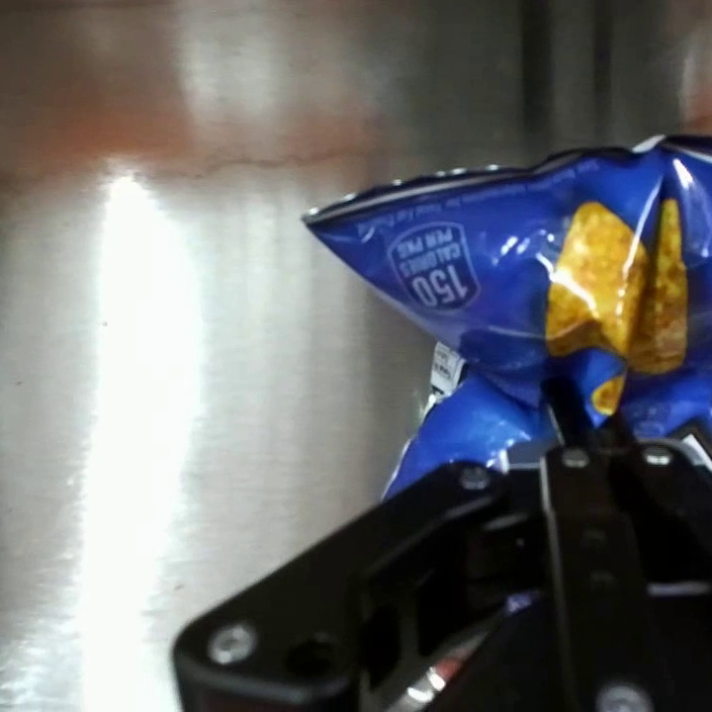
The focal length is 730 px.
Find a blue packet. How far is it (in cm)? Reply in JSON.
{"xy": [592, 265], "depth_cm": 14.2}
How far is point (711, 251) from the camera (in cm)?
14.1
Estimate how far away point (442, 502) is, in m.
0.12
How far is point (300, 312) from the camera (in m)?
0.20
